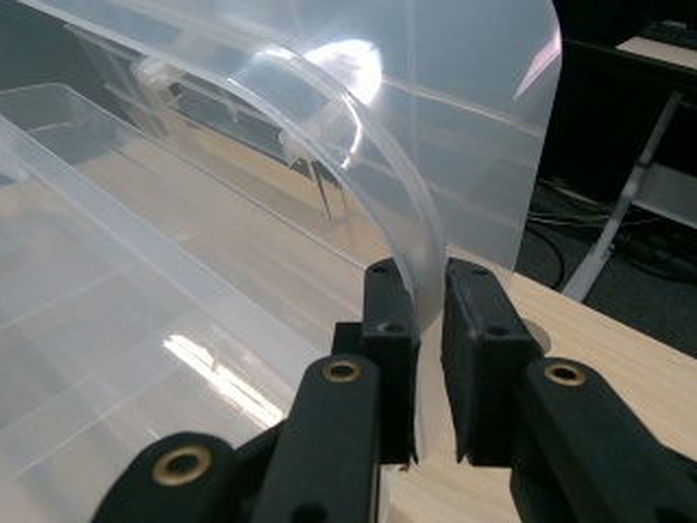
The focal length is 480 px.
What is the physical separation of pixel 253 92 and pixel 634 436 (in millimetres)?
84

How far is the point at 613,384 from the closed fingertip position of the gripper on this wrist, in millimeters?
360

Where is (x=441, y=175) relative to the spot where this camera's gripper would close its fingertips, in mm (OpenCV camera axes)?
(10, -30, 19)

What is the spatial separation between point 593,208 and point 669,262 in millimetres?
365

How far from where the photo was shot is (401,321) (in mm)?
81

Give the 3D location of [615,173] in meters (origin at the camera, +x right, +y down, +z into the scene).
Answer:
(1.059, -0.350, 1.806)

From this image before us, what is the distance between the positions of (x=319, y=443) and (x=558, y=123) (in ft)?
6.88

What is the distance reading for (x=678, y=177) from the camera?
1392mm

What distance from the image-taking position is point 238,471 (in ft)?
0.19

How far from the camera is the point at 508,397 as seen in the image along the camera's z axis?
2.94 inches

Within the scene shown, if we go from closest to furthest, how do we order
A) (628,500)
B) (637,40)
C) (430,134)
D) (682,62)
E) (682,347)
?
1. (628,500)
2. (430,134)
3. (682,62)
4. (637,40)
5. (682,347)

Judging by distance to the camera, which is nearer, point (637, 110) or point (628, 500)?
point (628, 500)

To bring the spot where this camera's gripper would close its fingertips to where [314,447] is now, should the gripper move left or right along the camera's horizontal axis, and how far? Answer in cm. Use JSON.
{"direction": "left", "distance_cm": 2.0}

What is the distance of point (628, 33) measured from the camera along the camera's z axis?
1.15 meters

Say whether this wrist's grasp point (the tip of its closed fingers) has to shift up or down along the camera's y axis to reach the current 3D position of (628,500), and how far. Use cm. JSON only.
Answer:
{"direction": "down", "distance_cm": 1.8}

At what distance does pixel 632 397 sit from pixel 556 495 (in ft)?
1.26

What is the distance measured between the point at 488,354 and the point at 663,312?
1.73 m

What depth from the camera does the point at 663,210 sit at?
4.788ft

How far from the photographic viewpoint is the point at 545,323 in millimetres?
439

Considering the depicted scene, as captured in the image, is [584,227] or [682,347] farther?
[584,227]

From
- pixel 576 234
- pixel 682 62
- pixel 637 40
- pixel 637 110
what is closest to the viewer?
pixel 682 62

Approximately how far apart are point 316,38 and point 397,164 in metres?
0.04

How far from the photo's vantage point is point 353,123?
0.09 meters

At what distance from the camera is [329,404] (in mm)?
64

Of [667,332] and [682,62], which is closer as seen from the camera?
[682,62]

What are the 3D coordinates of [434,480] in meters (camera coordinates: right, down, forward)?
(0.058, 0.148, 0.315)

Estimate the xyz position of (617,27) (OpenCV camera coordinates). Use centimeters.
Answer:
(73.5, -64.0, 123.8)
